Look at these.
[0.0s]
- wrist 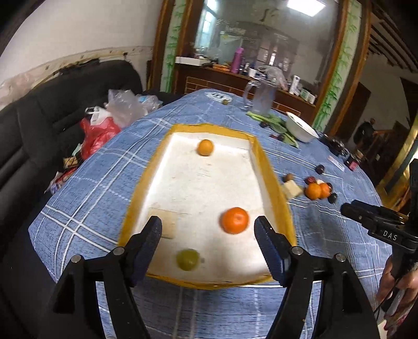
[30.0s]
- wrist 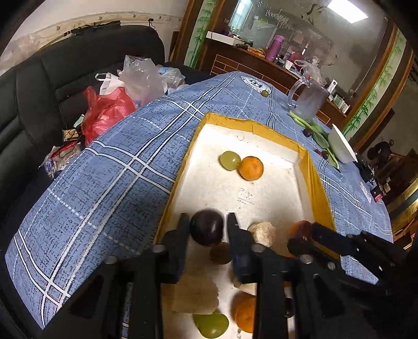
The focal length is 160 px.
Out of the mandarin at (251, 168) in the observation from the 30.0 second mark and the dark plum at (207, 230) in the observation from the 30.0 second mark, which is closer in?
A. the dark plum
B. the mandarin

A. the dark plum

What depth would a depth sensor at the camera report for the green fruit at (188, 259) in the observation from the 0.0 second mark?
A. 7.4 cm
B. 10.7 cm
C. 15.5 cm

C. 15.5 cm

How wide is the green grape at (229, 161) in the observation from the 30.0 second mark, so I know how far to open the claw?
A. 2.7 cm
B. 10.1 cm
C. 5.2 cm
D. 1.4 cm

A. 2.7 cm

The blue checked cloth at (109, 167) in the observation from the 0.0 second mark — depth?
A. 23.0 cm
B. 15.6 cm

A. 23.0 cm

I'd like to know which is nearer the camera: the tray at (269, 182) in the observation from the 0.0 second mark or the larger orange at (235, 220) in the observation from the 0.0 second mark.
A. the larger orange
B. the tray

A. the larger orange

